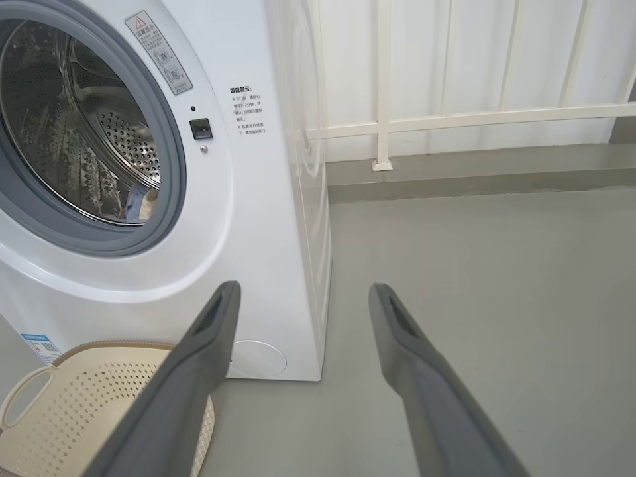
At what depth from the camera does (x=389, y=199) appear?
103.0cm

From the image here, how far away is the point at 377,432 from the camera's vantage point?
47.0 centimetres

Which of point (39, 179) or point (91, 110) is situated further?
point (91, 110)

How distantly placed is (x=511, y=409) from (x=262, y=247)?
1.366ft

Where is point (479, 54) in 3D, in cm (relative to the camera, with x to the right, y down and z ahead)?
(44.0, -50.3, 90.9)

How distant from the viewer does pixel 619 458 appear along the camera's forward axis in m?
0.402

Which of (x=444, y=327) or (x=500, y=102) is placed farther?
(x=500, y=102)

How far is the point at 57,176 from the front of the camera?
0.480m

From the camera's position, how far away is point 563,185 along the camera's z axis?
0.939 m

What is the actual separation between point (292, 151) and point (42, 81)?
46.7cm

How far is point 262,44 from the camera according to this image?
0.272 metres

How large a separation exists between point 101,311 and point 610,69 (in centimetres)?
133.5

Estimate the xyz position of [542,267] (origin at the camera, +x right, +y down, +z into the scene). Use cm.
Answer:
(46.1, 6.1, 70.0)

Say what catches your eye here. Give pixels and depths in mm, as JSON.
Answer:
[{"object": "low grey kerb", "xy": [501, 172], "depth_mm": 953}, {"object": "white rail", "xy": [533, 114], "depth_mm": 962}, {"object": "white panelled wall", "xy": [467, 53], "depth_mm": 908}]

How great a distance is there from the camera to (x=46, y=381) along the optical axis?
1.549ft

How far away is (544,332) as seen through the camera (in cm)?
57.2

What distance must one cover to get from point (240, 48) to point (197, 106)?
78 mm

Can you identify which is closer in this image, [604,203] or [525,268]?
[525,268]
